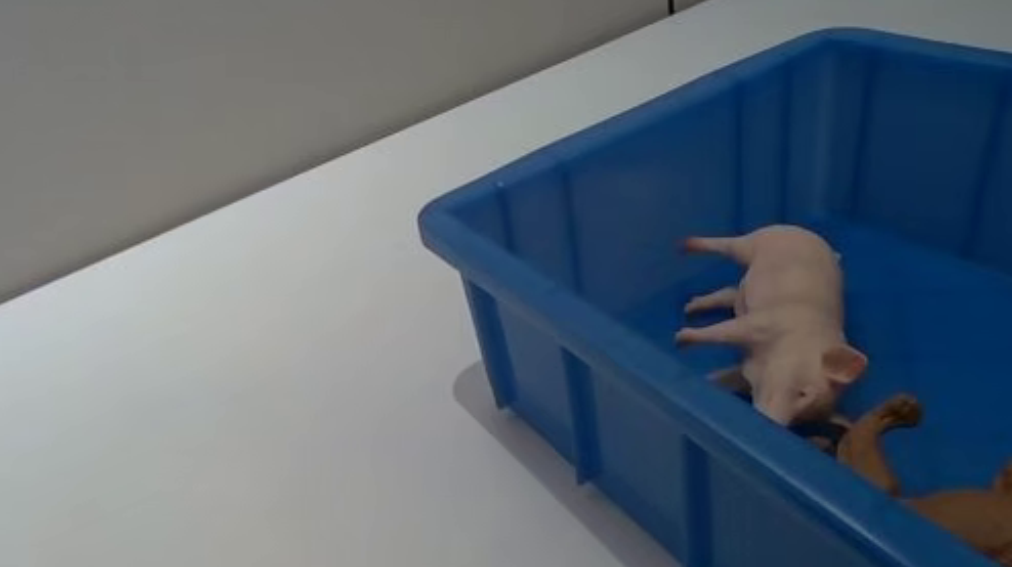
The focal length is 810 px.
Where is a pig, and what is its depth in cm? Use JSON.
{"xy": [787, 326], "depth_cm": 22.2}
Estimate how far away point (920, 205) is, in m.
0.272
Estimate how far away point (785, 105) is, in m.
0.275
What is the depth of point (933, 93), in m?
0.253
